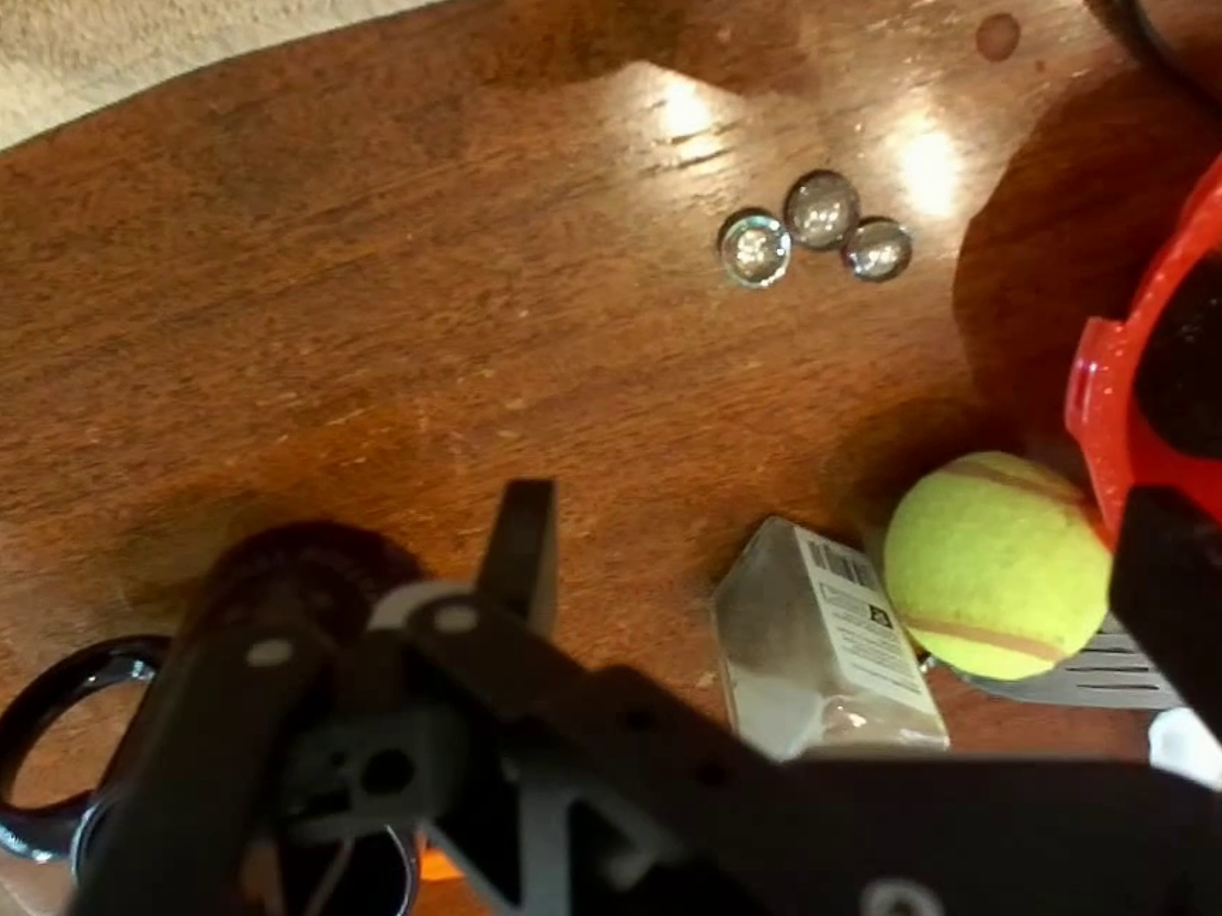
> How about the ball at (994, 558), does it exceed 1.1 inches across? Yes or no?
Yes.
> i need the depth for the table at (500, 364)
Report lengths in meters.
0.298 meters.
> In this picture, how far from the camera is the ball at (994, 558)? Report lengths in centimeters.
27.4 centimeters.
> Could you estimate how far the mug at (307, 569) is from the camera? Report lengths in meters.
0.294 meters.
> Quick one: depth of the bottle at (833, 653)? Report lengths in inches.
10.8 inches.
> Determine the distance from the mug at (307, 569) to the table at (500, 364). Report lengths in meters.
0.080 meters.
